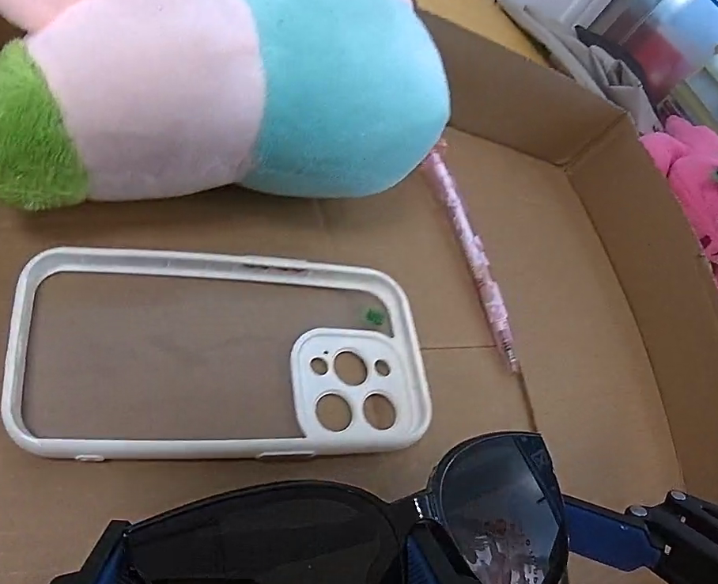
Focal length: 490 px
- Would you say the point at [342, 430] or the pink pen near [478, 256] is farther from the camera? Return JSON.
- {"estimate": "pink pen near [478, 256]"}
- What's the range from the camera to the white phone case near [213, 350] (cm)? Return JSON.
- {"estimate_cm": 16.7}
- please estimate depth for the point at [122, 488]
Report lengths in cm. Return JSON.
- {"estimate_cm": 12.9}
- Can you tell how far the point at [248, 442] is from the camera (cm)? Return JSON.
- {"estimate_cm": 14.9}
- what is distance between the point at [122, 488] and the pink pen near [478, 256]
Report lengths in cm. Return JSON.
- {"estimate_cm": 20.3}
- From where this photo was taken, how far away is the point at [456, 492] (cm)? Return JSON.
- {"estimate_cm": 12.1}
